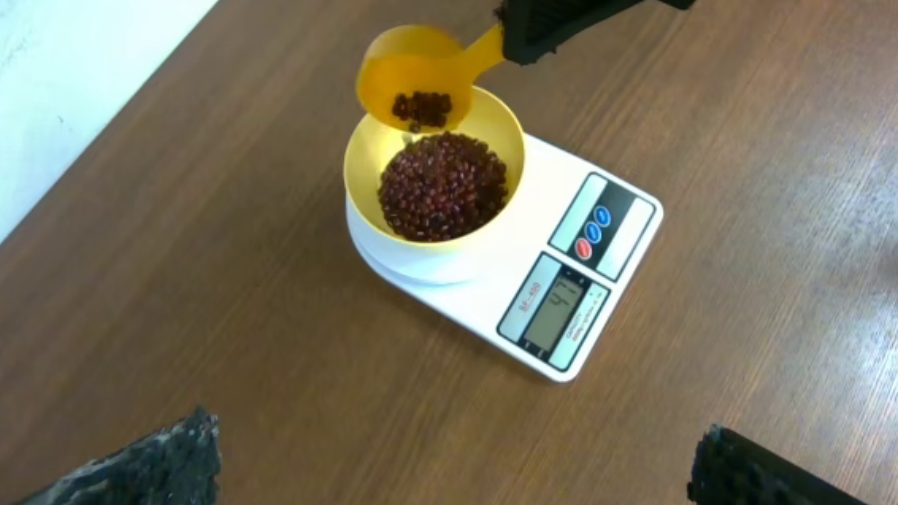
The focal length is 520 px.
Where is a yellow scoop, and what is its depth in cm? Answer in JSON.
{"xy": [416, 61], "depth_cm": 27.1}
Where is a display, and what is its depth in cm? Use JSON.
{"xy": [556, 308], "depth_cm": 35.8}
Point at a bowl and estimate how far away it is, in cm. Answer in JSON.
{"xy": [489, 124], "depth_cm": 35.8}
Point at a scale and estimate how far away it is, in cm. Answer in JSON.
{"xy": [529, 289], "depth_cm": 36.0}
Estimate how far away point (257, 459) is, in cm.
36.7
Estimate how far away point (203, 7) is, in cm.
51.1
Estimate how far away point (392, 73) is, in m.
0.277
